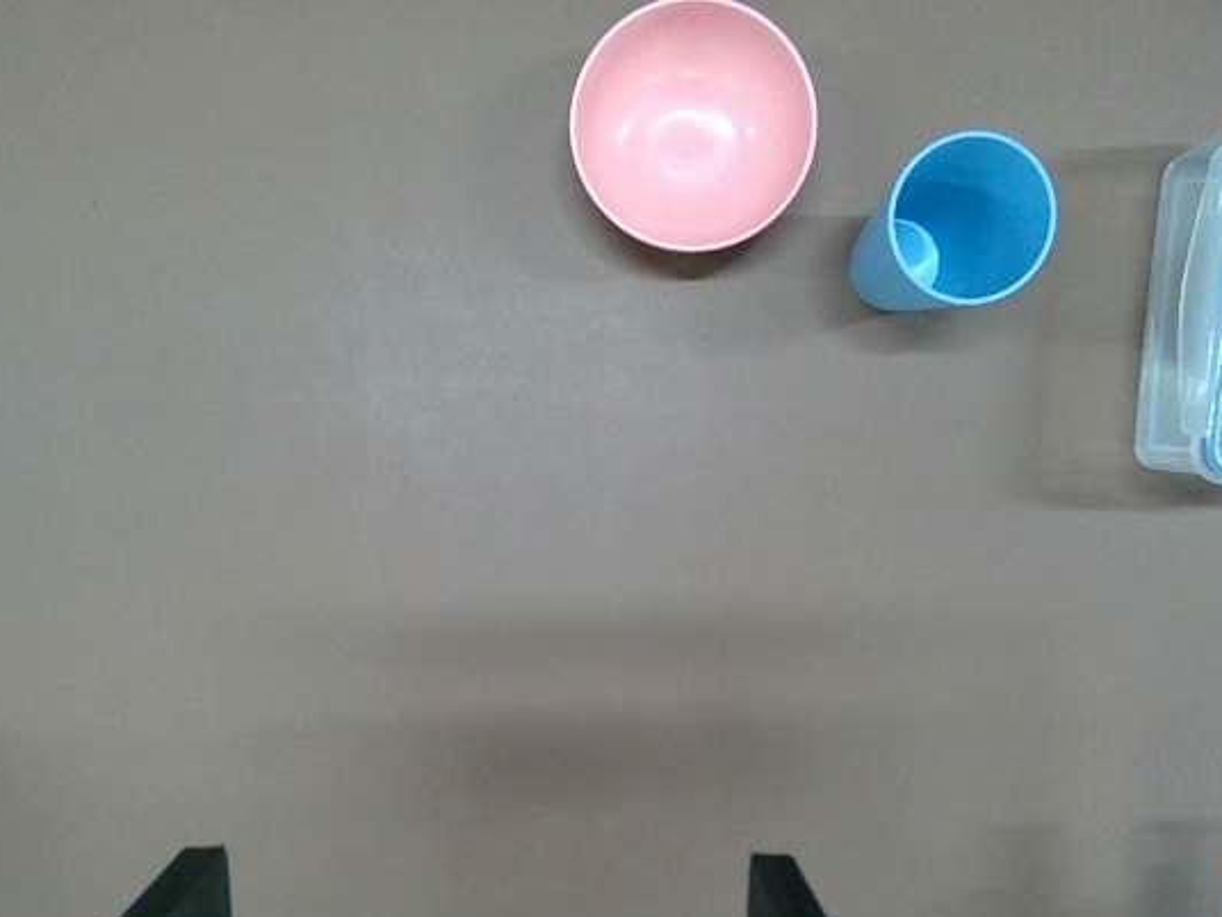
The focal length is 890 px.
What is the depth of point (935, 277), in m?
0.53
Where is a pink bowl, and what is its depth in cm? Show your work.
Pixel: (694, 108)
Opposite edges: (571, 125), (815, 125)
Size in pixels = 815 - 571 = 244 px
Real size: about 13.5 cm
Distance from the camera = focal length * real size / size in pixels = 890 * 13.5 / 244 = 49.2 cm
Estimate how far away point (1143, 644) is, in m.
0.56
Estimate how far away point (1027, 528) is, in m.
0.56
